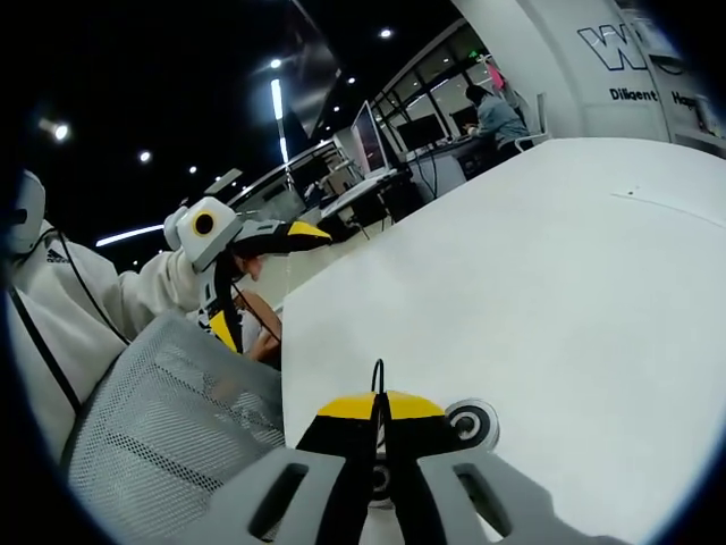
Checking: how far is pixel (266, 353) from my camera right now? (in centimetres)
65.6 centimetres.
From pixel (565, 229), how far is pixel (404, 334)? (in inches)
10.0 inches.
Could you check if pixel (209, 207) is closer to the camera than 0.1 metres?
No.
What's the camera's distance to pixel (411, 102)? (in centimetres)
358.6 centimetres.
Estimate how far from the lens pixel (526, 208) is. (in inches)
13.3 inches.
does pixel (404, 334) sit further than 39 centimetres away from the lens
No.
